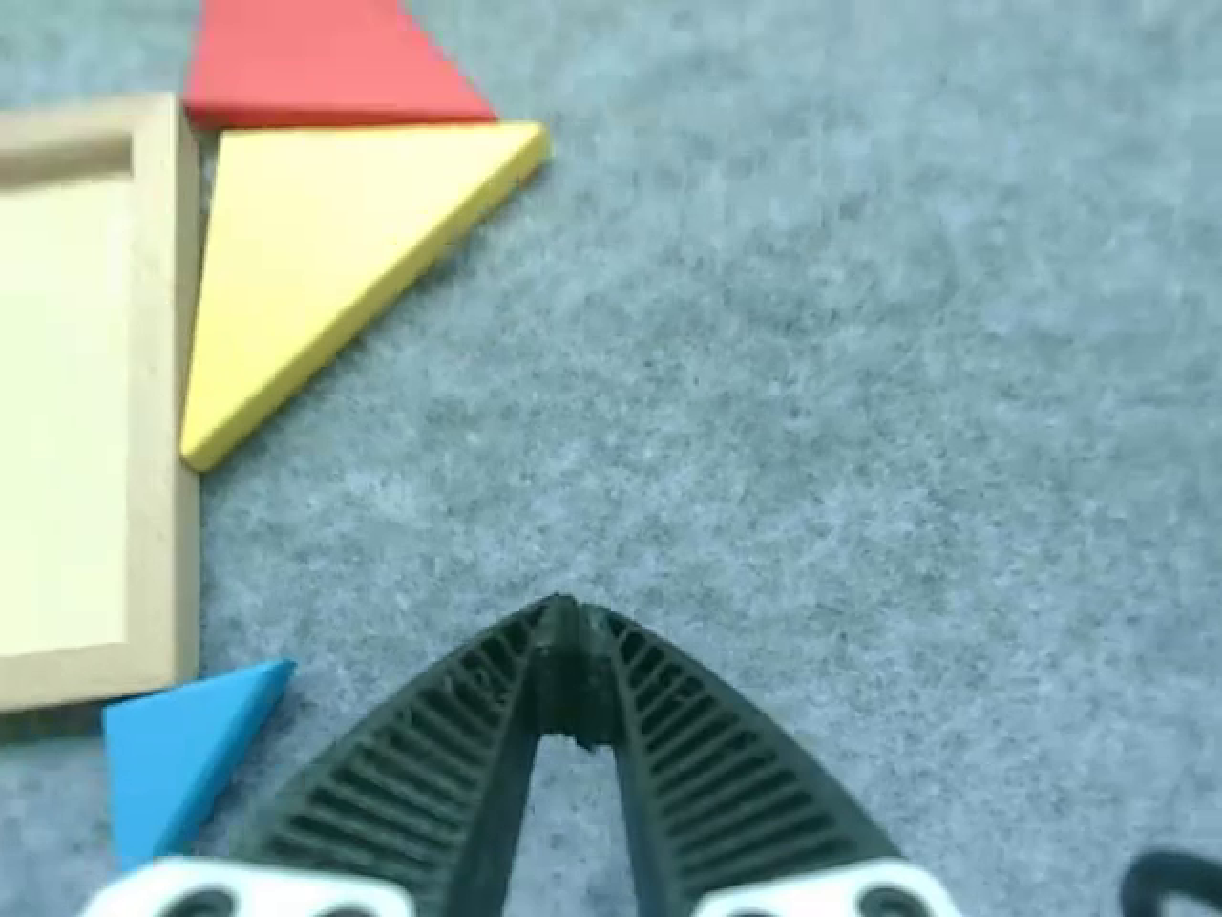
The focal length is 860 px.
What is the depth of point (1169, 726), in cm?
15.1
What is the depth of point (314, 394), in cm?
17.3
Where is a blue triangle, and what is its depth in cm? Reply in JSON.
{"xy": [180, 740], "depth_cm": 14.9}
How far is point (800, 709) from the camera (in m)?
0.15
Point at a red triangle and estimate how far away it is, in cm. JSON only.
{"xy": [277, 62], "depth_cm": 18.0}
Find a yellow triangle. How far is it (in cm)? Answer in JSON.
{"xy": [333, 218], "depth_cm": 17.2}
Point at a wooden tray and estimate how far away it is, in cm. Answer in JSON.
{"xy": [100, 176], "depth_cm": 18.0}
